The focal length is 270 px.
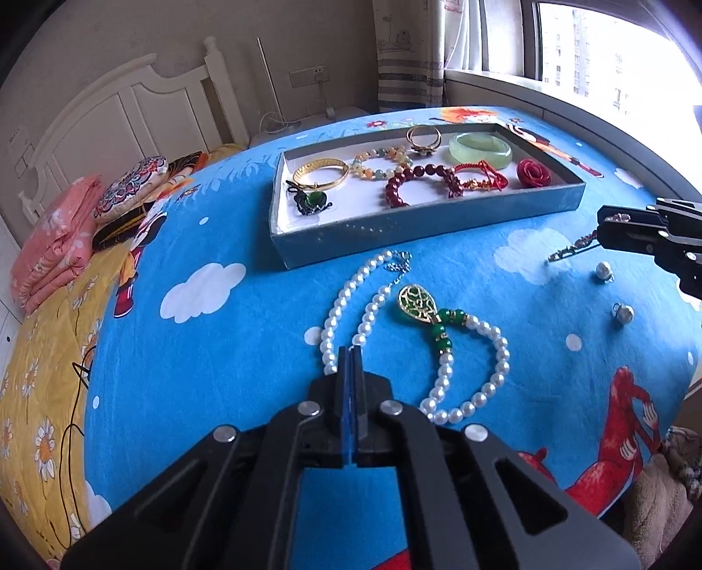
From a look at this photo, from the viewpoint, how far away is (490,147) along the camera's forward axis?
27.2 cm

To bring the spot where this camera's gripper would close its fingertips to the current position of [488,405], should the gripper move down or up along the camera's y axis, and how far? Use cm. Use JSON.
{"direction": "down", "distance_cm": 2.4}

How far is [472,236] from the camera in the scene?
0.189m

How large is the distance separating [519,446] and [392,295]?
0.116 m

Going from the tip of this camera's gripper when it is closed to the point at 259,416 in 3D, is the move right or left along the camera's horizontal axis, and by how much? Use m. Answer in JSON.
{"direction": "left", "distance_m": 0.050}

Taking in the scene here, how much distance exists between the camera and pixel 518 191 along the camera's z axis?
0.171 m

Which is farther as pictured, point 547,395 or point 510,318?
point 510,318

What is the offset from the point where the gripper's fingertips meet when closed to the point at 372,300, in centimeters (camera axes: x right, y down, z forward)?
(1.4, -2.8, 3.6)

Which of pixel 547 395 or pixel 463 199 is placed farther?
pixel 463 199

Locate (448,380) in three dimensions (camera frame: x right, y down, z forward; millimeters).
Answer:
(50, 47, 127)

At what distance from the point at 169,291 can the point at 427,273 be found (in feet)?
0.724

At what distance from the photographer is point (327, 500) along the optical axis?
9.8cm

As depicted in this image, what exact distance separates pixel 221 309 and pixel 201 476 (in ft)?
0.475

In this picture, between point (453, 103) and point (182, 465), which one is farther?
point (453, 103)

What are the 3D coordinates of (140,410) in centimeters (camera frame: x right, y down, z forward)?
(-15.2, 8.8, 13.6)

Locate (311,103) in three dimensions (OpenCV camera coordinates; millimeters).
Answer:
(-180, -855, 1029)

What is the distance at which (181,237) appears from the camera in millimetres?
263

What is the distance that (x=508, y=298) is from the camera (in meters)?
0.151

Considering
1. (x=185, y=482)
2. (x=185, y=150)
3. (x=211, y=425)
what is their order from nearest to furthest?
(x=185, y=482), (x=211, y=425), (x=185, y=150)

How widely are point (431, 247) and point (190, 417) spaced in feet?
0.655

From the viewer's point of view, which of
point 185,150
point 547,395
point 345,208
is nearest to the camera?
point 547,395

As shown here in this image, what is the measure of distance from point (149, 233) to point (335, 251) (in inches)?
11.42

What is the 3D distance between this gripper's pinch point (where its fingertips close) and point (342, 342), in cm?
2.2

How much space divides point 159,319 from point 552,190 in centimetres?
35.2

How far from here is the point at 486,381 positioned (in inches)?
4.83

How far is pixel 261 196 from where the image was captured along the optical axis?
0.923 ft

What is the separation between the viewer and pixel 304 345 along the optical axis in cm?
15.5
